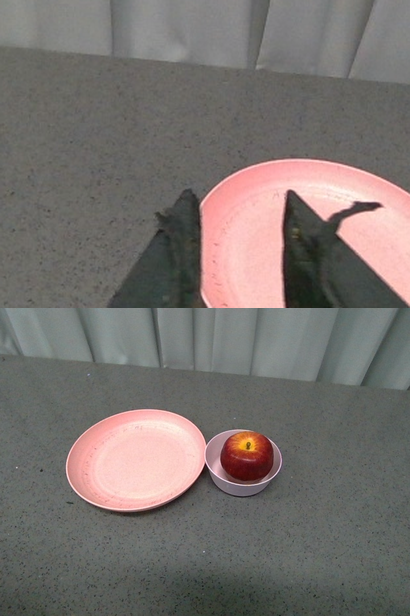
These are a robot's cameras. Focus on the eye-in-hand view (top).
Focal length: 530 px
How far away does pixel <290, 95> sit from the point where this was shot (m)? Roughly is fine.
0.69 m.

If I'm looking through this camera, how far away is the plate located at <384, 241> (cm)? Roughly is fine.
I'd estimate 48 cm.

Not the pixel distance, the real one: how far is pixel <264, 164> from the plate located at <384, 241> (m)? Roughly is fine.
approx 0.13 m

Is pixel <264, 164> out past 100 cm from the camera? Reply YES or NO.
NO.

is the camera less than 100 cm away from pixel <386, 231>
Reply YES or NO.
YES.

